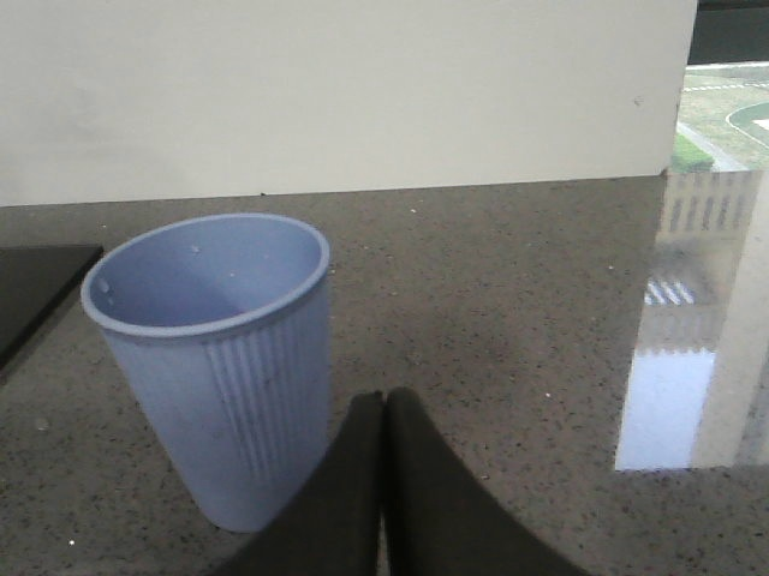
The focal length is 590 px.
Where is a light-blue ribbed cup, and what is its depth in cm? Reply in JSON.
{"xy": [209, 306], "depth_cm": 24.5}
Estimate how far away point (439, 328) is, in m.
0.346
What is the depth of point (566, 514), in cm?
23.3
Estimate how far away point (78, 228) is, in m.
0.498
